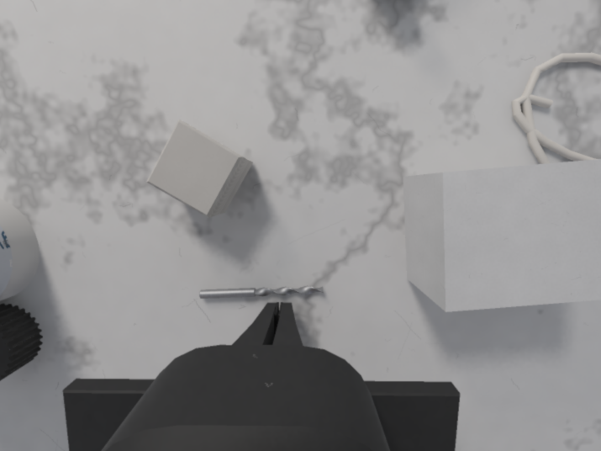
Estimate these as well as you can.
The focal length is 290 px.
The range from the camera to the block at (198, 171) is 12.2 cm.
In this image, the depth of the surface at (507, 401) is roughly 16.8 cm.
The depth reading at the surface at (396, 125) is 14.9 cm.
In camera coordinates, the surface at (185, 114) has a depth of 14.8 cm.
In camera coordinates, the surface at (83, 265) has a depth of 15.9 cm.
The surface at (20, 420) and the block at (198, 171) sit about 18.8 cm from each other.
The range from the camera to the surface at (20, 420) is 17.1 cm.
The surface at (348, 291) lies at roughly 16.0 cm from the camera.
